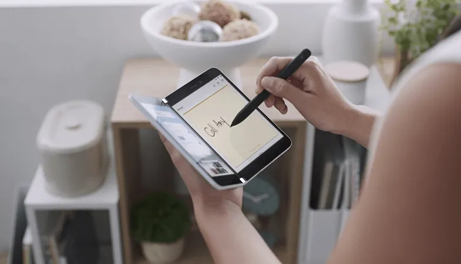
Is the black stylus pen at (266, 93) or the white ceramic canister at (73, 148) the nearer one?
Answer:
the black stylus pen
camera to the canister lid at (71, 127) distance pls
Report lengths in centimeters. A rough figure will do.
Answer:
164 cm
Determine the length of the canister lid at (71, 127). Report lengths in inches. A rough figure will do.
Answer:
5 in
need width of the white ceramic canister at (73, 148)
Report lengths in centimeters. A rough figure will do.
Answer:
18 cm
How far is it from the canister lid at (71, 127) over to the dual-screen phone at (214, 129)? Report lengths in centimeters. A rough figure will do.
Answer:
46 cm
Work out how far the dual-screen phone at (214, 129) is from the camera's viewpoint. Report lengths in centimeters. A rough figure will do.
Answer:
127 cm
